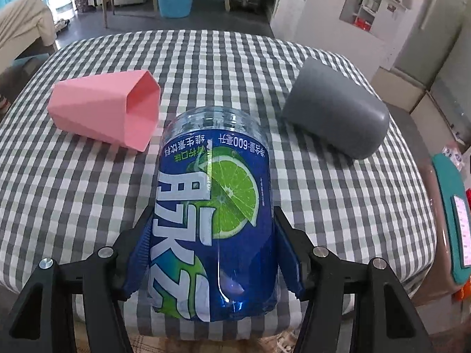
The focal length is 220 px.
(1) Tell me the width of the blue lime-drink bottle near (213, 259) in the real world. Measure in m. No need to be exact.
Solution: 0.06m
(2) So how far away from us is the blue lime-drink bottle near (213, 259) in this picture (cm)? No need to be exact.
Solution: 8cm
